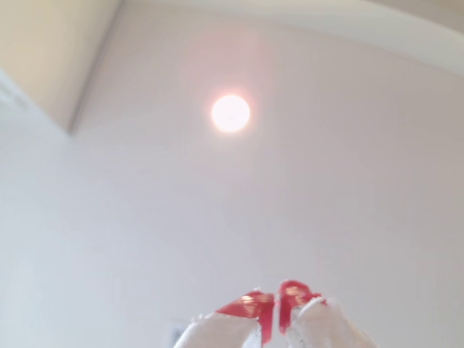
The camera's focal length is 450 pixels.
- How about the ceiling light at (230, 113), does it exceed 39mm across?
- yes
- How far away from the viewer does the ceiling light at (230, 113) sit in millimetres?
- The ceiling light at (230, 113) lies at roughly 772mm from the camera.
